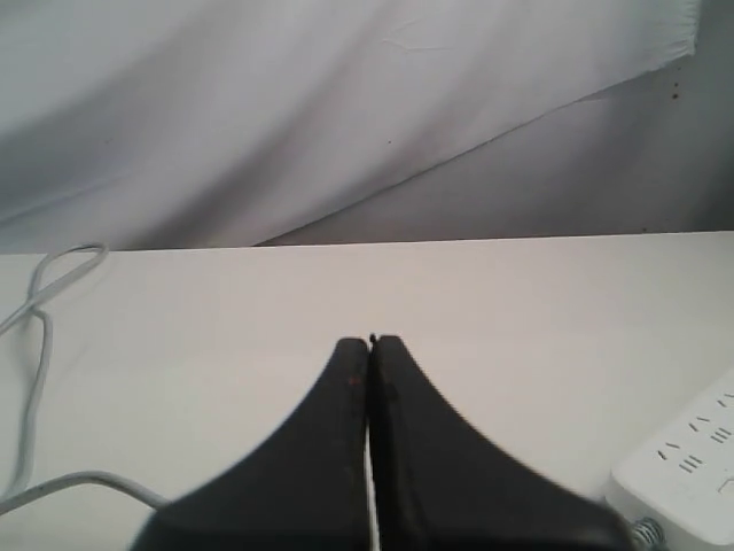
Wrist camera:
* **the power strip at <677, 481> side relative to gripper (left/right):** right
* **Image up/down needed from the gripper's centerline for the power strip at <677, 481>:** down
* **forward gap from the gripper tips along the gripper's pointing direction to the power strip at <677, 481>:** 17.2cm
